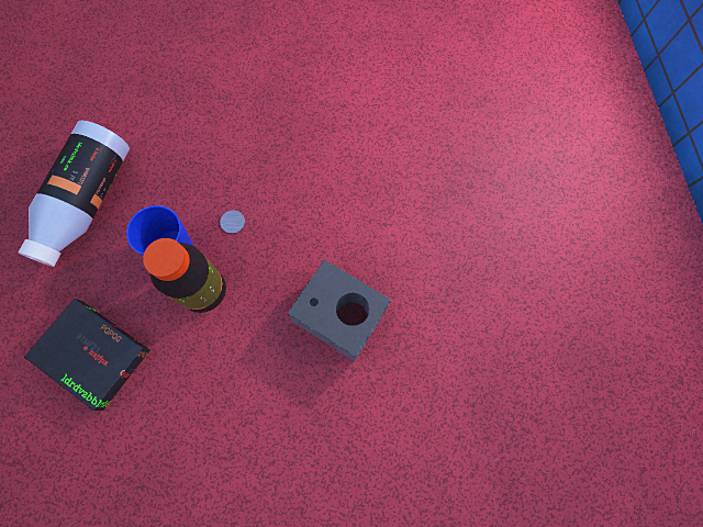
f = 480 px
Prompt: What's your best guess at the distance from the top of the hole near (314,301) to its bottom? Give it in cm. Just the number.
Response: 0.6

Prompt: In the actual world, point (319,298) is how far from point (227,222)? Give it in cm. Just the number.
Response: 13.1

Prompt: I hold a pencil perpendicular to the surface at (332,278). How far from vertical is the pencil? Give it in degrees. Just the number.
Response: 0

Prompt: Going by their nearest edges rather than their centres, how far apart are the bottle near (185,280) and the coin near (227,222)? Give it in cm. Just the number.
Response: 3.8

